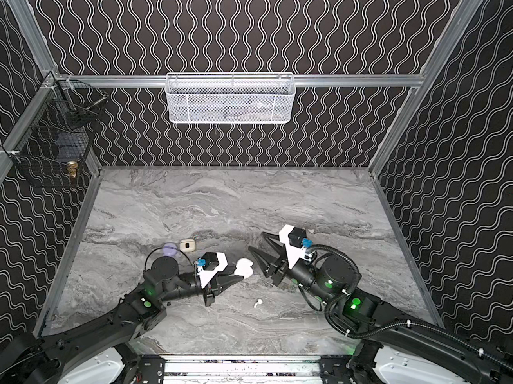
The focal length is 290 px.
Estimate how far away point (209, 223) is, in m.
1.060
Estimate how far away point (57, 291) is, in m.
0.936
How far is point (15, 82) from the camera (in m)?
0.786
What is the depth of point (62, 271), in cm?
99.2
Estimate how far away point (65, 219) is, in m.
1.046
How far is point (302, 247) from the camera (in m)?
0.586
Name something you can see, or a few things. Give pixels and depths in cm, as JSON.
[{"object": "white wire mesh basket", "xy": [190, 97], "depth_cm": 103.9}, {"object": "black wire basket", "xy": [53, 151], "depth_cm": 95.5}, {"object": "aluminium base rail", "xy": [288, 376], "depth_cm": 76.4}]
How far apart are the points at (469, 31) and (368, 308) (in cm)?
80.6
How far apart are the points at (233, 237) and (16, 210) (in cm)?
64.9
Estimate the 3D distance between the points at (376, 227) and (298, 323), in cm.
46.8
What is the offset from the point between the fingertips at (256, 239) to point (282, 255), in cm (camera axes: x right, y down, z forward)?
4.9, 2.7, -6.6
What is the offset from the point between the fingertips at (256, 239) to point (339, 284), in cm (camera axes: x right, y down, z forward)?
13.3, 6.1, -15.9
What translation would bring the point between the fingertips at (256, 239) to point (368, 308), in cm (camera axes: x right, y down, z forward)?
20.2, 11.7, -12.9
